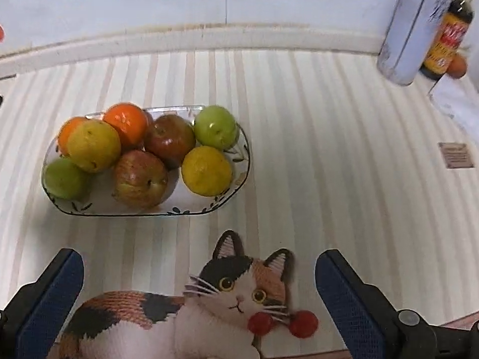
Question: Suppose the dark red apple @ <140, 173> gets nudged to the left in the picture; would it end up more centred? Return JSON.
Answer: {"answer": "no"}

Question: Viewing this photo upside down, on which side of the green apple @ <215, 125> does the dark red apple @ <140, 173> appear: right or left? Return JSON.
Answer: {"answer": "right"}

